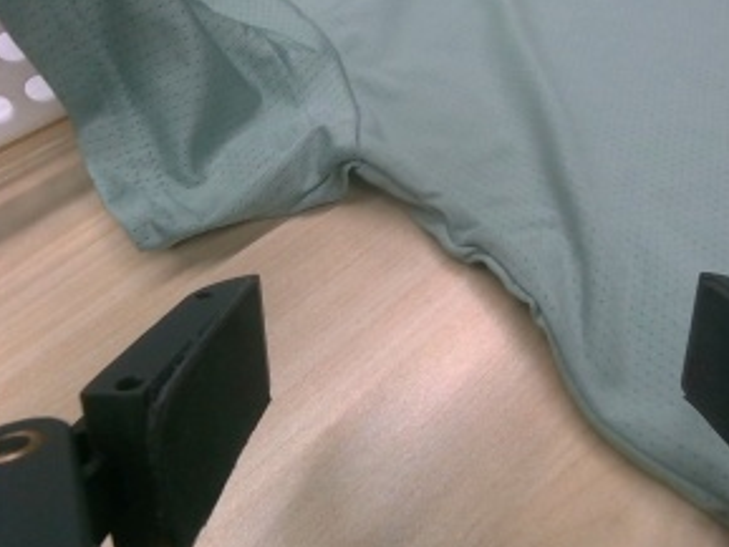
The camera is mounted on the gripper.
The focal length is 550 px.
range to pixel x=147, y=223:
15.5 centimeters.
camera range gap pixel x=190, y=288 over pixel x=692, y=495:
4.2 centimeters.
camera-nearest of pixel x=573, y=112 and pixel x=76, y=339:
Pixel x=76, y=339.
pixel x=354, y=268 camera range:
15.9 centimeters.
range pixel x=271, y=175 to pixel x=190, y=288:
4.0 centimeters.
pixel x=271, y=175 range from camera:
16.4 centimeters.
